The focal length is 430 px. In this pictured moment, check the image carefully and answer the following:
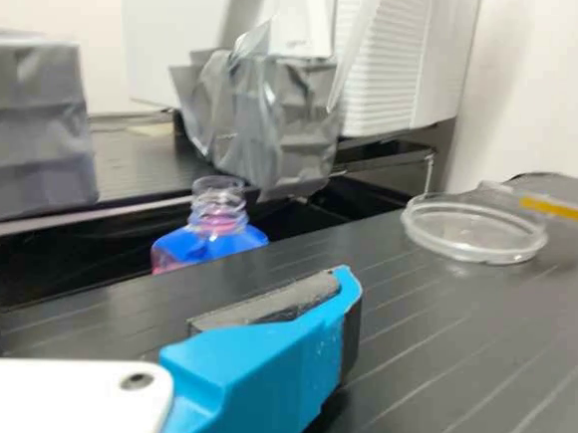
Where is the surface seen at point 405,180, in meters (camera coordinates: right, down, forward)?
(0.184, -0.057, 0.689)

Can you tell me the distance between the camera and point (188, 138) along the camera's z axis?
2.014 feet

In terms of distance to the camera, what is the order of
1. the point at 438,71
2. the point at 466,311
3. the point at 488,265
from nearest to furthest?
1. the point at 466,311
2. the point at 488,265
3. the point at 438,71

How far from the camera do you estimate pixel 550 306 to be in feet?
0.766

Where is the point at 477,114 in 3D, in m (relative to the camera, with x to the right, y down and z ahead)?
(0.293, -0.158, 0.677)

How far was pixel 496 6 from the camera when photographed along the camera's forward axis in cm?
63.2

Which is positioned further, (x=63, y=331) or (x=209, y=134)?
(x=209, y=134)

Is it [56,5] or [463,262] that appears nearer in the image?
[463,262]

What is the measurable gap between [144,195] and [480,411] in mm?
295

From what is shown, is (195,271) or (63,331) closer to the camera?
(63,331)

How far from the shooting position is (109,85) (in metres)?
0.973

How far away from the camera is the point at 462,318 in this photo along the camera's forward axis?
21.6 cm

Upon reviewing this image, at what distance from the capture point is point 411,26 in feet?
1.534

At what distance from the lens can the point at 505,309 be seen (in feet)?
0.745

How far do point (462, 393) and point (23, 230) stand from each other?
30.0 centimetres

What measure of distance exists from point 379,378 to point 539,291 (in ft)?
0.444

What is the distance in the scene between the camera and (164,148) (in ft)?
1.792

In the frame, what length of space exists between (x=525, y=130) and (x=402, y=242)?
0.447m

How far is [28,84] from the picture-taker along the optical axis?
0.285 meters

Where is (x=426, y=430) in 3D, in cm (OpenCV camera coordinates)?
(4.6, 7.3, 14.7)

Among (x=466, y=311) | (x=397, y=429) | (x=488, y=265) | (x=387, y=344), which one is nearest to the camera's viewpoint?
(x=397, y=429)

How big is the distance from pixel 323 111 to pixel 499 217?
18.1 centimetres

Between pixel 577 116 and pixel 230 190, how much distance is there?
52.5 cm
